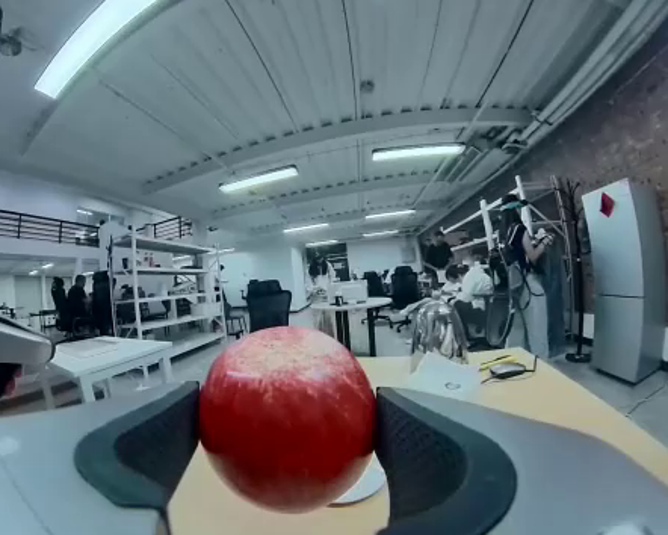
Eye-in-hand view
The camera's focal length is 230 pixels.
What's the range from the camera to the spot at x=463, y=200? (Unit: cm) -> I'd say 458.9 cm.
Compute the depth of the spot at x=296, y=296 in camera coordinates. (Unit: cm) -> It's about 509.2 cm away.
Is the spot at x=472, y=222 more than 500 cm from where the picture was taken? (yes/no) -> no
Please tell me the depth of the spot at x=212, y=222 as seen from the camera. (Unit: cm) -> Roughly 449.2 cm.
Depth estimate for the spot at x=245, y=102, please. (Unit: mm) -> About 1866 mm.
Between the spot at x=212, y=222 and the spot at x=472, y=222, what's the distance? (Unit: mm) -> It comes to 5154 mm.
